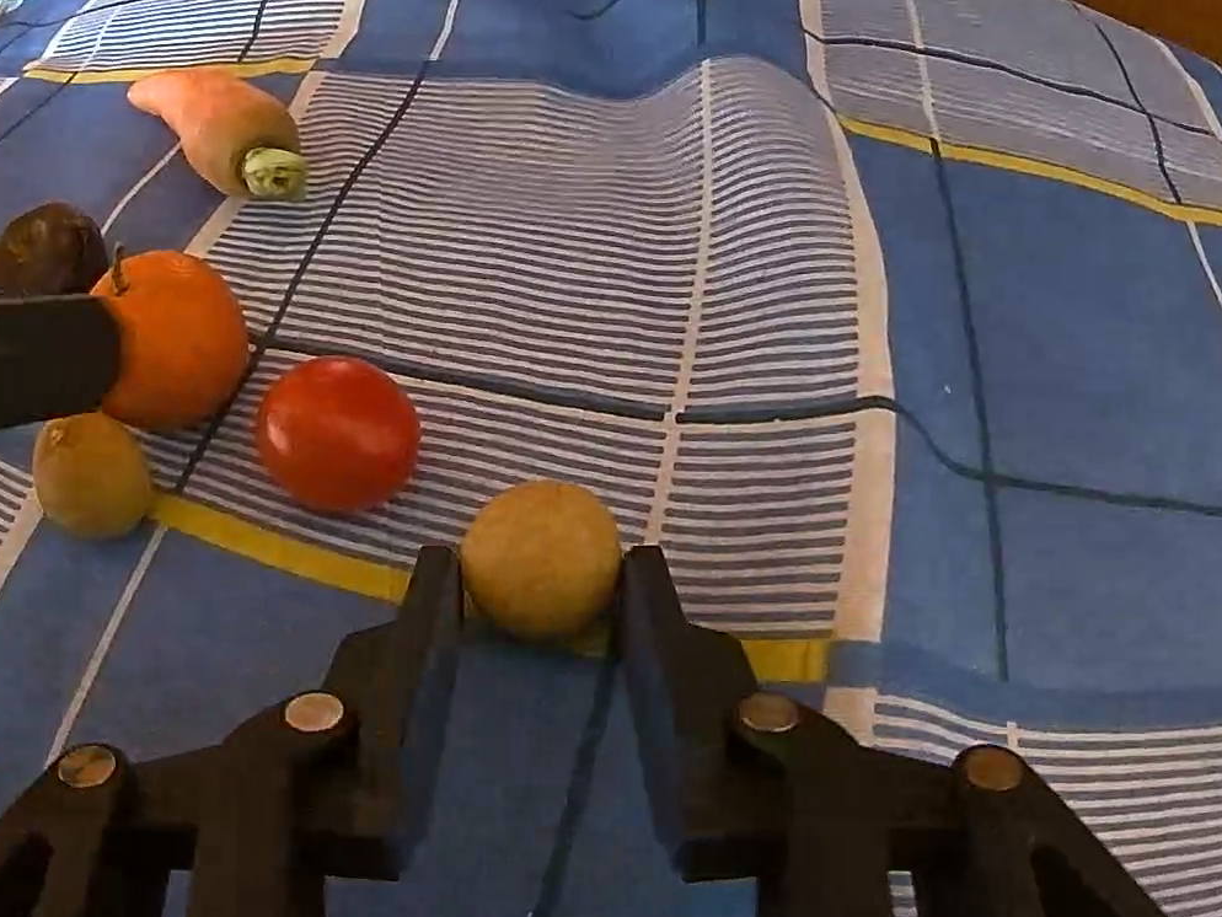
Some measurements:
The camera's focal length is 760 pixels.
The width across the small yellow-tan fruit works out to 2.5 cm.
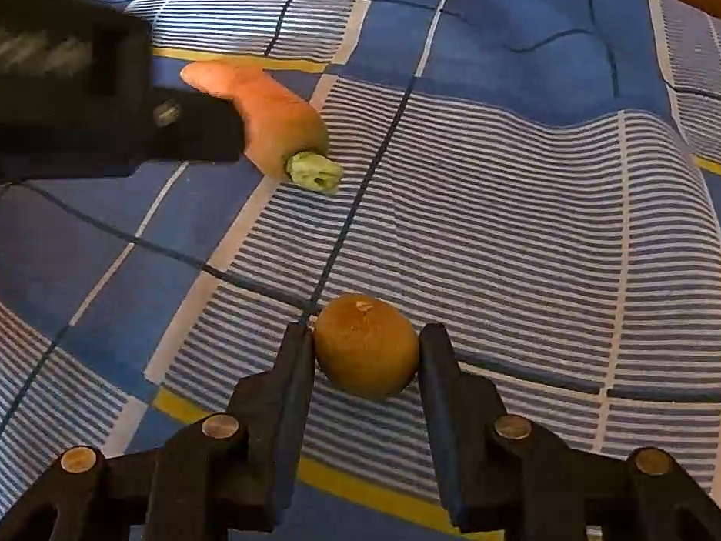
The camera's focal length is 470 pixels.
The width across the small round yellow-brown fruit works out to 2.8 cm.
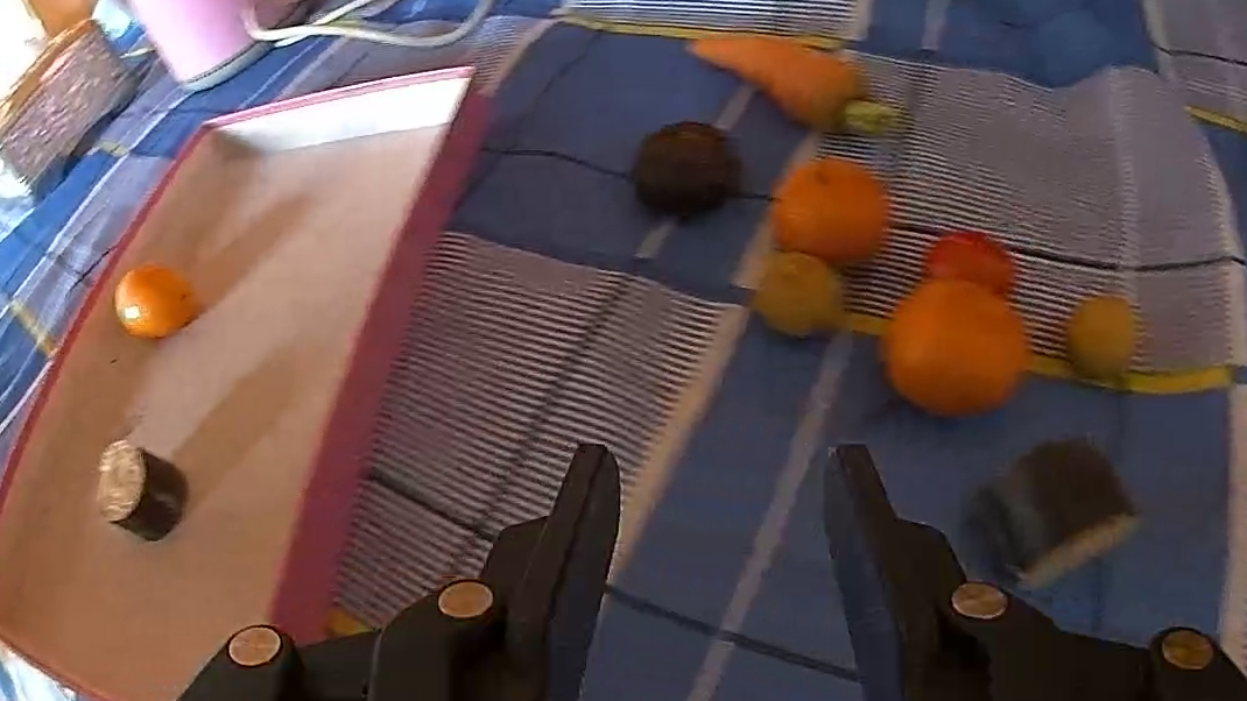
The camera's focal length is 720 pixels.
The width across the dark round fruit at pixel (687, 165) works out to 4.2 cm.
